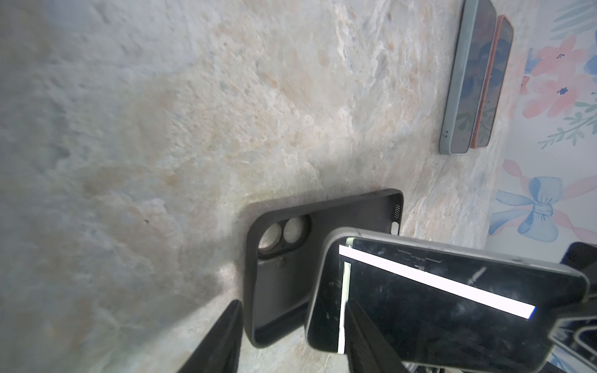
The lateral correction needed for the phone @ column 457, row 305 is to the right.
Ignoring sideways offset, the phone @ column 457, row 305 is ahead of the fingertips along the tool axis by 0.5 inches.
